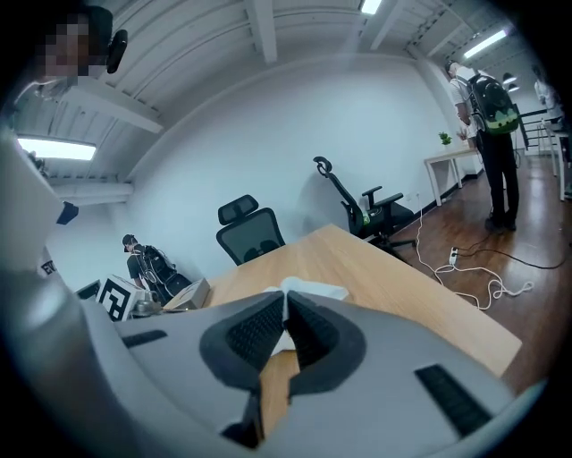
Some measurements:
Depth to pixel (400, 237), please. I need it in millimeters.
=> approx. 1433 mm
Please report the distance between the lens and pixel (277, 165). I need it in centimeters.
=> approx. 146.1 cm
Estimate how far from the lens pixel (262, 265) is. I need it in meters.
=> approx. 0.654 m
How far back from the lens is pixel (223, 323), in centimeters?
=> approx. 6.0 cm
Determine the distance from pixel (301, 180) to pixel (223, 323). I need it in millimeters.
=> approx. 1552 mm
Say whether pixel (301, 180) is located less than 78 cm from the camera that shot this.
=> no
